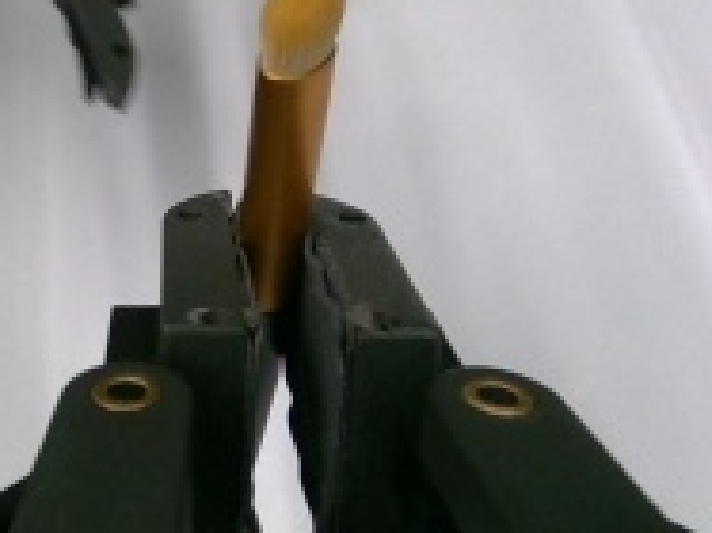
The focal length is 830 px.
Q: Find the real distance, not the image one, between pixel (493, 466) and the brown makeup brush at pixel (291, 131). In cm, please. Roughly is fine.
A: 4 centimeters
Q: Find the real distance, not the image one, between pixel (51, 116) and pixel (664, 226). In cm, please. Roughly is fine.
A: 21 centimeters
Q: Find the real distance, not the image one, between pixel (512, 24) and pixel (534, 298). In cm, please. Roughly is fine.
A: 10 centimeters
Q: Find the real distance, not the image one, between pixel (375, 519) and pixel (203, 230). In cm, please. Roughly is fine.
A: 4 centimeters
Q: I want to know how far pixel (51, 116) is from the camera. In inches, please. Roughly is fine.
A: 11 inches
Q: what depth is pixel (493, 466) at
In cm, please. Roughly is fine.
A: 7 centimeters
